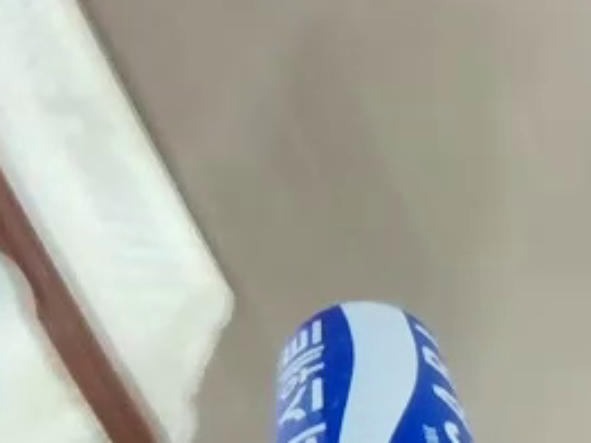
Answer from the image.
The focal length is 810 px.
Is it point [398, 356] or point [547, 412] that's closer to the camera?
point [398, 356]
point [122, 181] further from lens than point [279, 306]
no
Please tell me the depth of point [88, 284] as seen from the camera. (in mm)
264mm
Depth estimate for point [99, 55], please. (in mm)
429mm
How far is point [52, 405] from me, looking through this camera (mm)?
446mm
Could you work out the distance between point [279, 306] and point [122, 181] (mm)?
123mm
